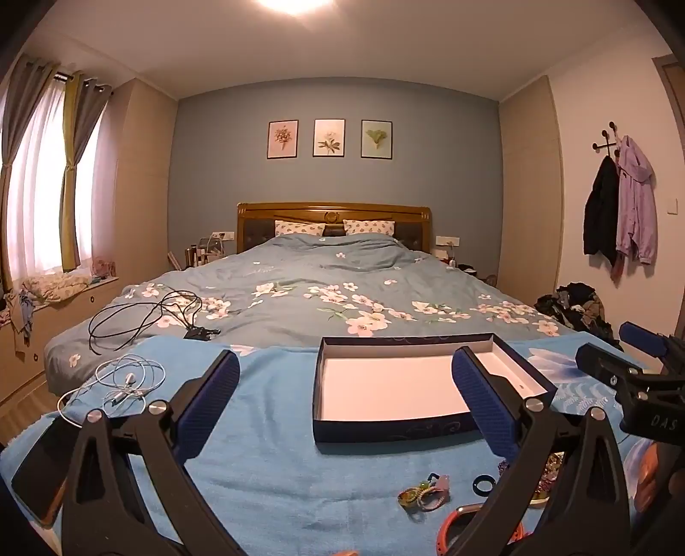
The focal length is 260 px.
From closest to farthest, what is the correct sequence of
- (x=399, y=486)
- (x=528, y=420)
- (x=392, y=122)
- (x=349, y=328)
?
1. (x=528, y=420)
2. (x=399, y=486)
3. (x=349, y=328)
4. (x=392, y=122)

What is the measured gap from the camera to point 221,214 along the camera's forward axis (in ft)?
7.86

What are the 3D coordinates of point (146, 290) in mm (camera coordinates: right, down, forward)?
(-820, 59, 862)

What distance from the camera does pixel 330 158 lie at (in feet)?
7.53

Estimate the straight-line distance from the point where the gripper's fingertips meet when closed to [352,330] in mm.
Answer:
494

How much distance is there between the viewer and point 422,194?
2.36 meters

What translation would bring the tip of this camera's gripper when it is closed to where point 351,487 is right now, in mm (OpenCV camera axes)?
(6, 141, 37)

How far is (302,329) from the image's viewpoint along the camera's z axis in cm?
60.5

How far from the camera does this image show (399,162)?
7.538 feet

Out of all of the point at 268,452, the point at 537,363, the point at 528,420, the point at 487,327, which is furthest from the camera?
the point at 487,327

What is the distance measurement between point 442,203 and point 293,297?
2.09 meters

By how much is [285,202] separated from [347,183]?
60.5cm

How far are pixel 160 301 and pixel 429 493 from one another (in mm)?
1009

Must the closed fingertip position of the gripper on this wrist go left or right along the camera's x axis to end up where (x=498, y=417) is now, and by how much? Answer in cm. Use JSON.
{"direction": "right", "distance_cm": 4.9}

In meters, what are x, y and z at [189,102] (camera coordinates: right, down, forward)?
(-1.779, -1.982, 2.124)

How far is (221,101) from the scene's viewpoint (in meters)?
2.15

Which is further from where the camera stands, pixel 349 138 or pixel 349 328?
pixel 349 138

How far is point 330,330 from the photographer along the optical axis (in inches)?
23.80

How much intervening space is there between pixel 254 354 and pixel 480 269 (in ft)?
8.67

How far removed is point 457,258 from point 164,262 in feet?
10.28

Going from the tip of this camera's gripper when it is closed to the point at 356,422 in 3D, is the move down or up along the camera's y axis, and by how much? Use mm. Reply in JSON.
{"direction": "down", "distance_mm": 100}

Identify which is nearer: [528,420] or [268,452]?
[528,420]

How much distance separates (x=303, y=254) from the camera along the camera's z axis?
1731 mm

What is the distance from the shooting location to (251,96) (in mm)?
2148

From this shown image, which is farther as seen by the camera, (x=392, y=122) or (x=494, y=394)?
(x=392, y=122)

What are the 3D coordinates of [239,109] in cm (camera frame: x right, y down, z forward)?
(-110.2, -173.2, 217.6)

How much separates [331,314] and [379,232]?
158.8cm
